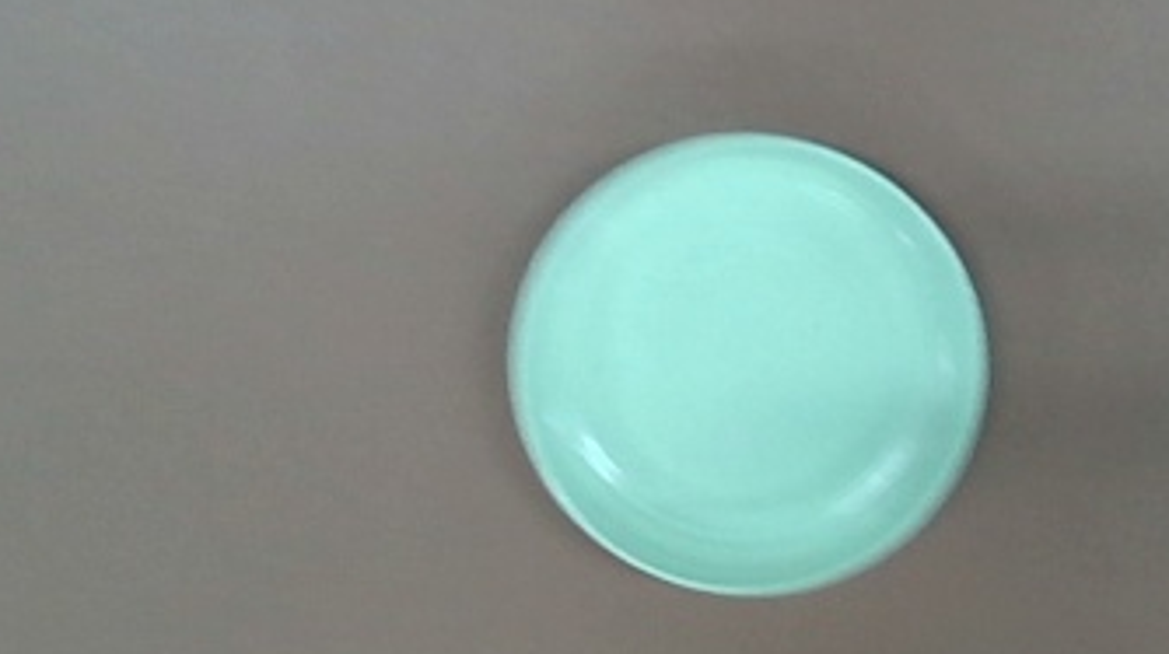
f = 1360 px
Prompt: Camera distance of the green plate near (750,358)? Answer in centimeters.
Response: Approx. 59.7 cm

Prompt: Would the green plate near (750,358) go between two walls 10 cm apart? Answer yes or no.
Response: No

